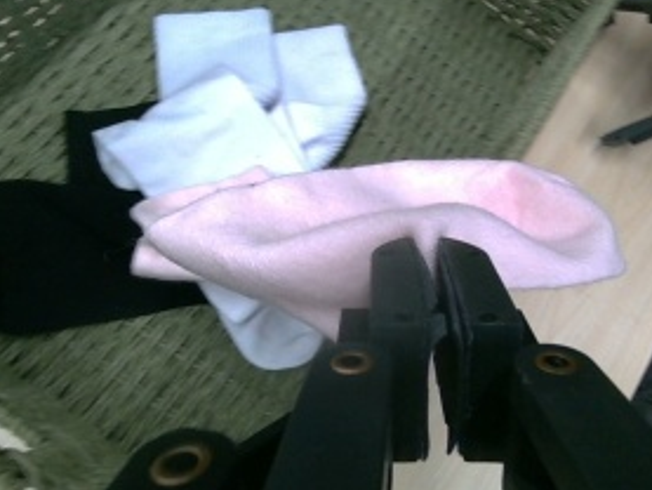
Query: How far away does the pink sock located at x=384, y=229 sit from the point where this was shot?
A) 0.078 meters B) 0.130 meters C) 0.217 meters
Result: B
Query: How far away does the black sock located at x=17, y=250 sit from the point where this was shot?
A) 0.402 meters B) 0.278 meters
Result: B
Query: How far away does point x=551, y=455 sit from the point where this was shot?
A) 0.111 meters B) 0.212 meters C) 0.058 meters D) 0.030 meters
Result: C
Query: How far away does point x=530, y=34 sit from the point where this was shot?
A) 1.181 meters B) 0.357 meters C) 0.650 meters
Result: B
